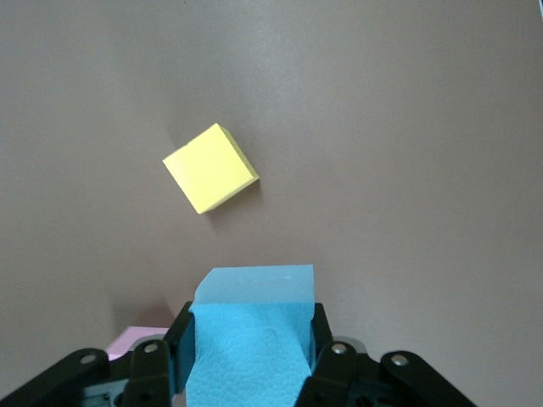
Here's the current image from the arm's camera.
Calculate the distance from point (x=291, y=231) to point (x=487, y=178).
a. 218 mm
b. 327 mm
a. 218 mm
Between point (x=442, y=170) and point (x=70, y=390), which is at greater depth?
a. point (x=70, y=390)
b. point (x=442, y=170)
b. point (x=442, y=170)
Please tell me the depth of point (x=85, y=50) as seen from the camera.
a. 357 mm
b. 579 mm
a. 357 mm
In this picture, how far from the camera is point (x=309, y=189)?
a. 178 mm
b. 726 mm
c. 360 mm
c. 360 mm
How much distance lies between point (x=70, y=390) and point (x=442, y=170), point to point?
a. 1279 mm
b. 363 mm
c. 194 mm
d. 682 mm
b. 363 mm
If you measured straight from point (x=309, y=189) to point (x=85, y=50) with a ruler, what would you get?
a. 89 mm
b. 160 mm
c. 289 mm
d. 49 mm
c. 289 mm
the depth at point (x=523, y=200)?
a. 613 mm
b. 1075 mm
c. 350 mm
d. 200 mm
c. 350 mm
